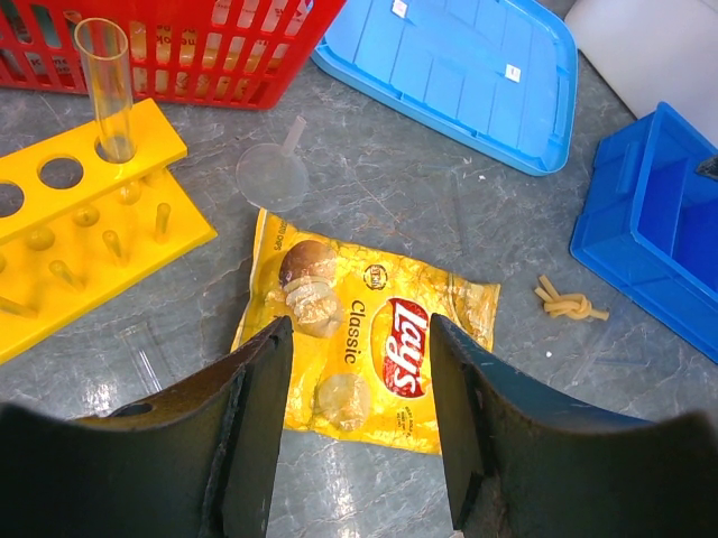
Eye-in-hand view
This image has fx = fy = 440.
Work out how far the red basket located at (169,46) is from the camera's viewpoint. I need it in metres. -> 0.288
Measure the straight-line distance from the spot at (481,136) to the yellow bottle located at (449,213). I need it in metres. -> No yellow bottle in view
